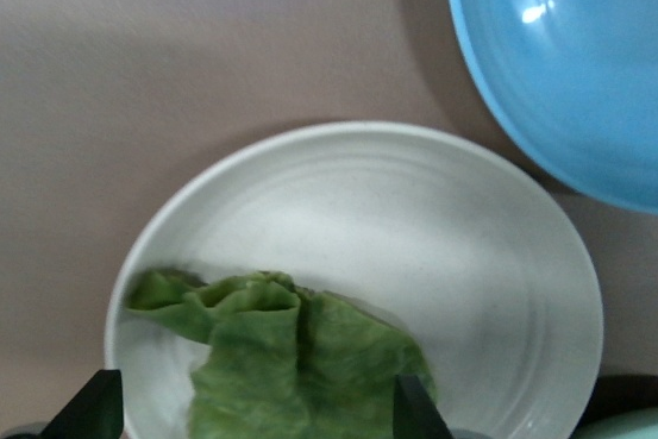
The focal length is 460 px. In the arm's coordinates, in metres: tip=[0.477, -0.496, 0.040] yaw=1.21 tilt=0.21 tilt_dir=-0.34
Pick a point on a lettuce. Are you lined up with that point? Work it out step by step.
Lettuce: pixel (284, 388)
Going straight down, the gripper lands at: (262, 354)
Gap right in the picture: about 0.010 m
Gap up in the picture: about -0.017 m
Picture right, in the arm's axes = (cos(yaw), sin(yaw)) = (cos(1.21), sin(1.21)) = (0.353, 0.936)
Picture up, in the arm's axes = (-sin(yaw), cos(yaw)) = (-0.936, 0.353)
Move = gap right * picture right + gap up * picture up = 0.010 * (0.353, 0.936) + (-0.017) * (-0.936, 0.353) = (0.019, 0.003) m
Target = tip + move = (0.477, -0.496) + (0.019, 0.003) = (0.496, -0.493) m
Length of the move = sqrt(0.019^2 + 0.003^2) = 0.019 m
Lined up (within 0.02 m)? 0.019 < 0.02, so yes
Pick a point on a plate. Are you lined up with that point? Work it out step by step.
Plate: pixel (464, 252)
Going straight down, the gripper lands at: (262, 354)
Gap right in the picture: about 0.085 m
Gap up in the picture: about 0.039 m
Picture right, in the arm's axes = (cos(yaw), sin(yaw)) = (cos(1.21), sin(1.21)) = (0.353, 0.936)
Picture up, in the arm's axes = (-sin(yaw), cos(yaw)) = (-0.936, 0.353)
Move = gap right * picture right + gap up * picture up = 0.085 * (0.353, 0.936) + 0.039 * (-0.936, 0.353) = (-0.006, 0.093) m
Target = tip + move = (0.477, -0.496) + (-0.006, 0.093) = (0.471, -0.403) m
Length of the move = sqrt((-0.006)^2 + 0.093^2) = 0.093 m
Lined up (within 0.02 m)? 0.093 >= 0.02, so no
